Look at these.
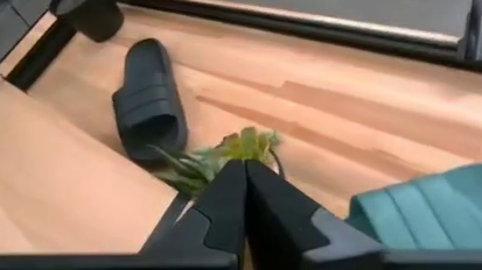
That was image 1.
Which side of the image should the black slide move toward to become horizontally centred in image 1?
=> right
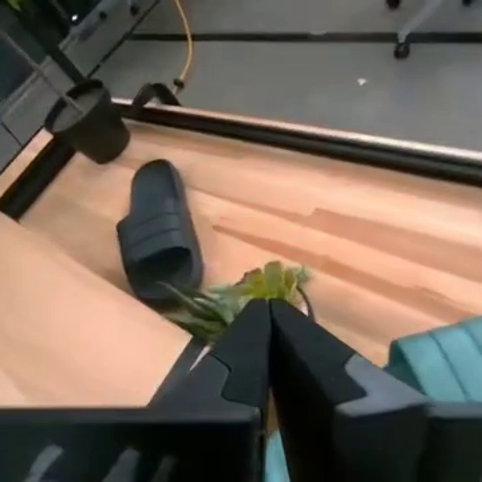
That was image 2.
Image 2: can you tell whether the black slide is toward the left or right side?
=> left
